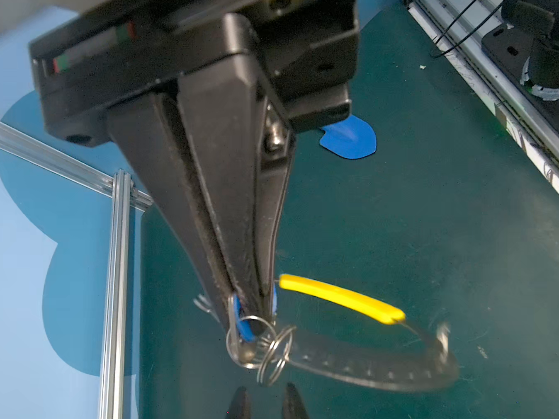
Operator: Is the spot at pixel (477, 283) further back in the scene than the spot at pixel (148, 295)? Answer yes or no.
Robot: No.
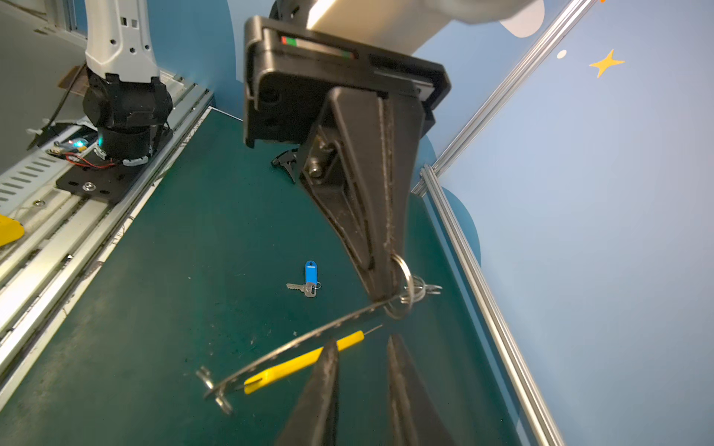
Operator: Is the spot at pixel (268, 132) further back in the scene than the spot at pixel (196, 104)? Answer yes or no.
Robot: No.
